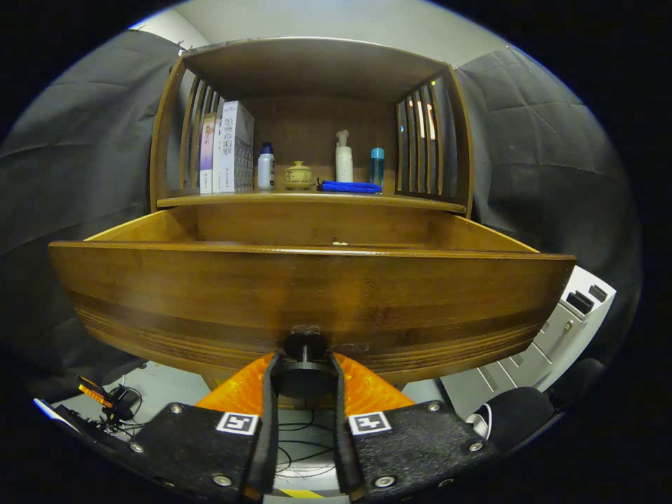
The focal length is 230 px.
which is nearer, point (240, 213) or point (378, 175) point (240, 213)
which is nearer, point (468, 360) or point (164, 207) point (468, 360)
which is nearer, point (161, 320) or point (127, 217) point (161, 320)
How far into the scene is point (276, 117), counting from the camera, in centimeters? 55.4 cm
